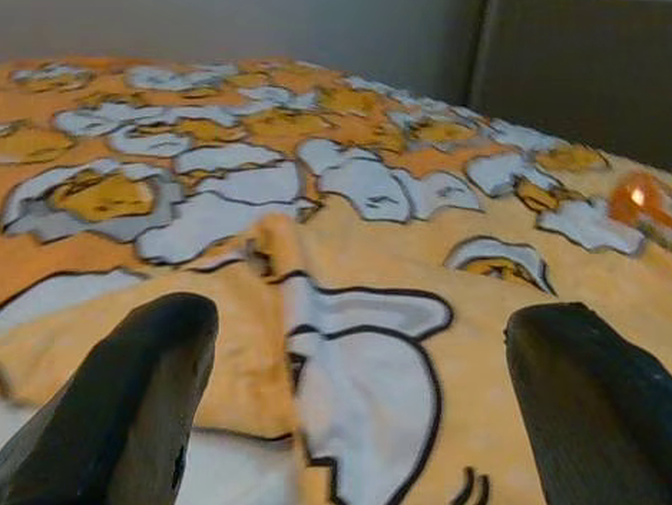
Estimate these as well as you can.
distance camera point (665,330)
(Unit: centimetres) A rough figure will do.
I'd say 47 centimetres.
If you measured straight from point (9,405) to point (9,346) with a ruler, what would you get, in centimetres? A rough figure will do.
Around 6 centimetres.
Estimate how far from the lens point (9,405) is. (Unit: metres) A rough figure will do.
Roughly 0.33 metres from the viewpoint.
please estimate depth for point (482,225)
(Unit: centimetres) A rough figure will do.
Around 62 centimetres.
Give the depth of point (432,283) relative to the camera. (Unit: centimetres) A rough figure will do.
43 centimetres or so.
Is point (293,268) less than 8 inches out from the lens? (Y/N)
N
